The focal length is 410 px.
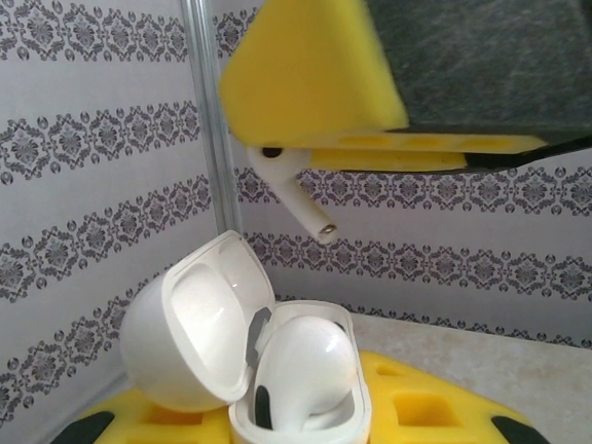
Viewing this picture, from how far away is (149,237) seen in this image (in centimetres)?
65.6

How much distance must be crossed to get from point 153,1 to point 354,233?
50.2cm

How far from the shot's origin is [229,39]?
2.304 feet

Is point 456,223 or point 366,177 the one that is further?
point 366,177

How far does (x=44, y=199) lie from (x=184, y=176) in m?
0.25

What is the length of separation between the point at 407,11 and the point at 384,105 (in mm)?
15

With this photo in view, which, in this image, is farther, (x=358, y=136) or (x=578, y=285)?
(x=578, y=285)

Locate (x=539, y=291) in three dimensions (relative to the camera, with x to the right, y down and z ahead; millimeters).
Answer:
(373, 106, 612)

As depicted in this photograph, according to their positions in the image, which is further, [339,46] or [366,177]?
[366,177]

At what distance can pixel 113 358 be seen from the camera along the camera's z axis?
1.980ft

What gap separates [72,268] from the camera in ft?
1.77

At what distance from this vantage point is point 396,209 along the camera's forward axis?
672 mm

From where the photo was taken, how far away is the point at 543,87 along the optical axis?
0.06 metres

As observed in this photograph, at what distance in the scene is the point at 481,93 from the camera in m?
0.06

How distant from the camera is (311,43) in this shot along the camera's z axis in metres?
0.07

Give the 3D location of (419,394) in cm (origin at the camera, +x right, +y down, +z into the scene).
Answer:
(2.1, 2.9, 6.7)

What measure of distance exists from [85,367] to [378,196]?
1.677ft
